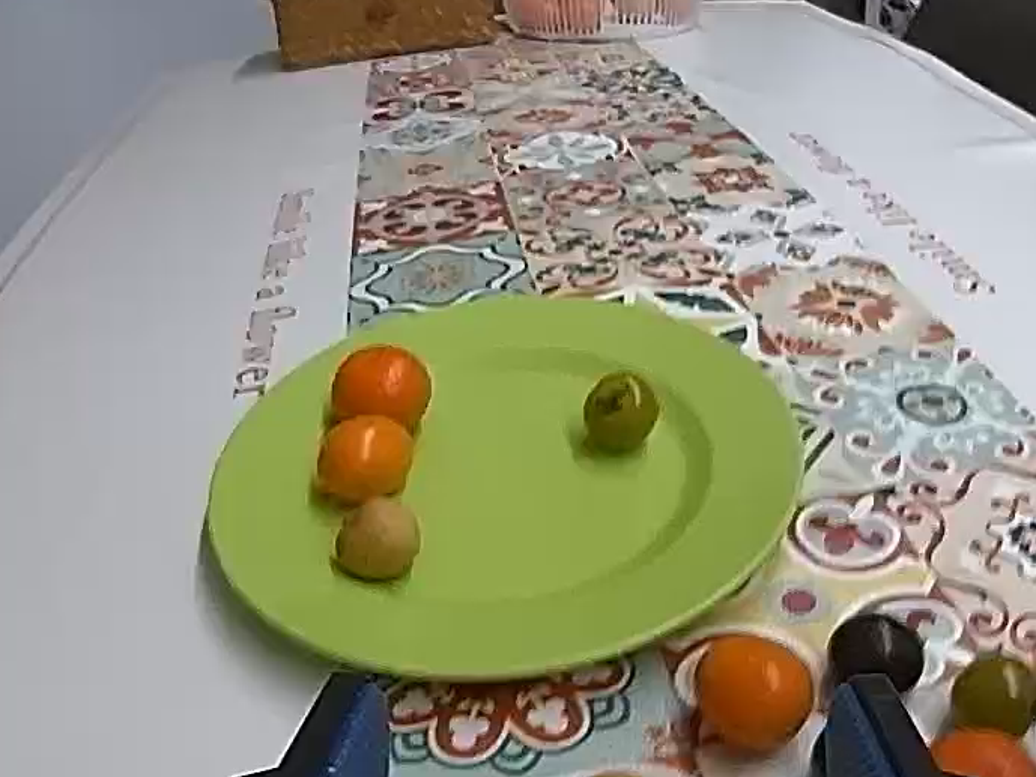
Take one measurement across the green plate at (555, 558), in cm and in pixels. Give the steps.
True span ≈ 21.5 cm
Opposite edges: (211, 487), (797, 487)
Apparent span = 797 - 211 = 586 px
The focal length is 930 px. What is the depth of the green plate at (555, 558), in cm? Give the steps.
Distance from the camera = focal length * true span / apparent span = 930 * 21.5 / 586 = 34.1 cm
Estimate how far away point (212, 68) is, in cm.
103.5
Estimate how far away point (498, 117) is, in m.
0.740
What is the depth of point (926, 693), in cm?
26.7
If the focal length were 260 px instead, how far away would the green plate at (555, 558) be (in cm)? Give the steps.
Distance from the camera = focal length * true span / apparent span = 260 * 21.5 / 586 = 9.5 cm
